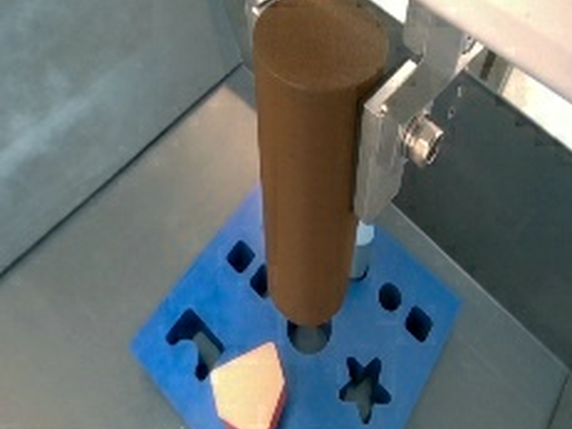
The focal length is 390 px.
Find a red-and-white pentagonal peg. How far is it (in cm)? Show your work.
Pixel: (248, 390)
Edge pixels: (216, 407), (286, 390)
Size in pixels = √((286 - 216)² + (407 - 390)²) = 72 px
Actual size ≈ 5.3 cm
Distance = focal length × actual size / size in pixels = 390 × 5.3 / 72 = 28.7 cm
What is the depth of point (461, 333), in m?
0.420
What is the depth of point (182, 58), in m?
0.527
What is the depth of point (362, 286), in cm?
38.6
